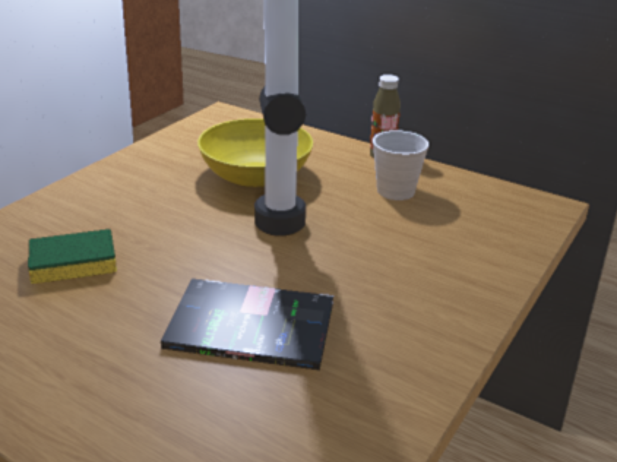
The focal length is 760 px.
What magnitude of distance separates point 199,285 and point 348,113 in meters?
0.845

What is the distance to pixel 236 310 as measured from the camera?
35.58 inches

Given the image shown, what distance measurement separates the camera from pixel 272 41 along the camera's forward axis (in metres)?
0.936

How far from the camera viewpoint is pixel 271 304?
91.6 cm

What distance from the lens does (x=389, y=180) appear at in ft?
3.778

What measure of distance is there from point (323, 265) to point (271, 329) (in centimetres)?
16.4

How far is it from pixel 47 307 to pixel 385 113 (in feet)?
2.044

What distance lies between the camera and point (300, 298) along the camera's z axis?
0.928 m

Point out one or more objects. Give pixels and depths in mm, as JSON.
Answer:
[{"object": "cup", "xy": [396, 165], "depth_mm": 1131}, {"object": "sponge", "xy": [70, 256], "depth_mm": 959}, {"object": "bowl", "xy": [244, 149], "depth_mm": 1271}, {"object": "bottle", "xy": [385, 108], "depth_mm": 1240}]

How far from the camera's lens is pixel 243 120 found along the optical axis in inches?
49.96

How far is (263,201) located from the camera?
1083 millimetres

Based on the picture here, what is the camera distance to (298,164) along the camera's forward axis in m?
1.157

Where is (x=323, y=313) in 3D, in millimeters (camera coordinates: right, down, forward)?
(18, 97, 905)

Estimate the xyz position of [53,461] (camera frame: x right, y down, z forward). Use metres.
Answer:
(-0.239, 0.215, 0.717)
